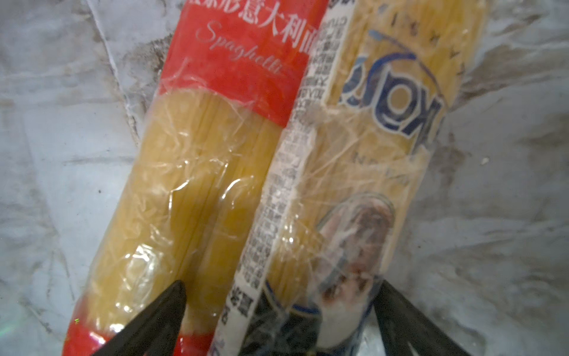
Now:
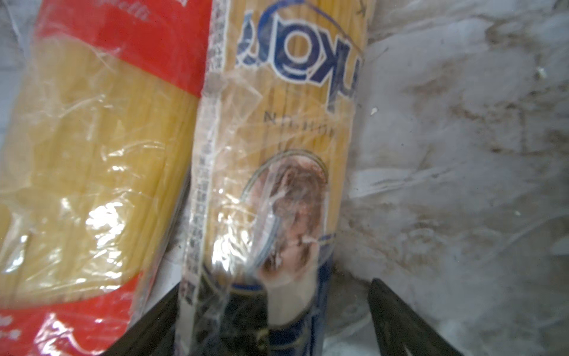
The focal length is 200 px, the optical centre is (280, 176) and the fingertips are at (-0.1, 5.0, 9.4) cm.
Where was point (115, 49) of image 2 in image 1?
[249, 102]
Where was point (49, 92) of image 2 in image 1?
[183, 142]
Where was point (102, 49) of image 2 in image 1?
[236, 101]
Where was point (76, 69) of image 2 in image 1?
[210, 121]
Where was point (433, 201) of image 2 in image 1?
[548, 254]
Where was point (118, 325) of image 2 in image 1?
out of view
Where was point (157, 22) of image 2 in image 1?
[288, 75]
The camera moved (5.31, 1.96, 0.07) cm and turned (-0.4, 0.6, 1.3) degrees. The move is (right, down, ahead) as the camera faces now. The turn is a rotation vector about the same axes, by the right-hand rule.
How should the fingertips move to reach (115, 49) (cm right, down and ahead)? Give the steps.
Same point in image 1: (249, 102)
Lens distortion: small
Corrected for the turn = (249, 102) rotated by (0.4, -0.6, -1.3) degrees = (245, 101)
Disparity in x = 245 - 115 = 130 px
Pixels from centre = 245 - 280 = -35 px
Depth = (focal length * move right - pixels from centre * move ahead) / disparity = (200 * 5.31 - (-35) * 0.07) / 130 = (1062 - (-2.45)) / 130 = 1064.45 / 130 = 8.2 cm
Right of the camera: about -6.7 cm
Down from the camera: about -4.9 cm
From the fingertips = (right, down, depth) - fingertips = (-6.7, -4.9, 8.2) - (-0.1, 5.0, 9.4) = (-6.6, -9.9, -1.2) cm
Between the fingers? no
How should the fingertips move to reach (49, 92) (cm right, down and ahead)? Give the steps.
Same point in image 1: (183, 142)
Lens distortion: small
Corrected for the turn = (183, 142) rotated by (0.4, -0.6, -1.3) degrees = (180, 143)
Disparity in x = 180 - 49 = 131 px
Pixels from centre = 180 - 280 = -100 px
Depth = (focal length * move right - pixels from centre * move ahead) / disparity = (200 * 5.31 - (-100) * 0.07) / 131 = (1062 - (-7)) / 131 = 1069 / 131 = 8.2 cm
Right of the camera = (x - centre x) * depth / focal length = (49 - 280) * 8.2 / 200 = -9.5 cm
Down from the camera = (y - centre y) * depth / focal length = (92 - 176) * 8.2 / 200 = -3.4 cm
From the fingertips = (right, down, depth) - fingertips = (-9.5, -3.4, 8.2) - (-0.1, 5.0, 9.4) = (-9.4, -8.4, -1.2) cm
Between the fingers? no
